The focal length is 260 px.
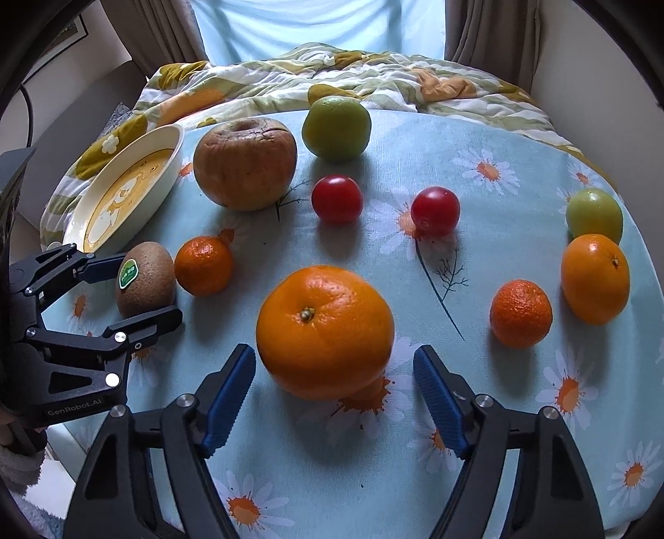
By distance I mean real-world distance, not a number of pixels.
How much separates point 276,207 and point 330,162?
5.8 centimetres

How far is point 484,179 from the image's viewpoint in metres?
0.17

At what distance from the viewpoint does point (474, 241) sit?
0.476 feet

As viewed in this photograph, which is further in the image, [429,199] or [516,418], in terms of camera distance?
[429,199]

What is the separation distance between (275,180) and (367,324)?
10.7 cm

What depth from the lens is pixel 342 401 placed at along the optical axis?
11.7 cm

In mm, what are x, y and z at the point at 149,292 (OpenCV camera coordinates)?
(-109, 6, 124)

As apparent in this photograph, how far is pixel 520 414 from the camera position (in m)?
0.06

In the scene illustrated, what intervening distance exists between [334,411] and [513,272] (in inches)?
5.34

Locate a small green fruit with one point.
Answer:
(594, 214)

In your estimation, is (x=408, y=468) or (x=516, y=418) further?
(x=408, y=468)

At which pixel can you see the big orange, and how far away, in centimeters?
(325, 331), 8.7 centimeters

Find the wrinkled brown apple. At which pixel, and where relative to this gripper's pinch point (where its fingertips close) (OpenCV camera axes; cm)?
(245,163), offset (-5.0, -10.4, -0.3)

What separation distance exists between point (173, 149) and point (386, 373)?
31.7cm

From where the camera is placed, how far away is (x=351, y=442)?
0.11 m

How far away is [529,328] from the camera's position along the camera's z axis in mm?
93

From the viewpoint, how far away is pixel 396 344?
12.6 centimetres

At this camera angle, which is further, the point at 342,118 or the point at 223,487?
the point at 342,118

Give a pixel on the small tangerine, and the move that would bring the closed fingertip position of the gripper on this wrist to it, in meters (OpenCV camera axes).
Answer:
(202, 265), offset (-0.072, -0.046, -0.002)

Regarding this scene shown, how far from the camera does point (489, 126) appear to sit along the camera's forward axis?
0.20 meters

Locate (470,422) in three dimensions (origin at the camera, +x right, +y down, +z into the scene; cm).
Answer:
(4.4, 4.4, 6.4)
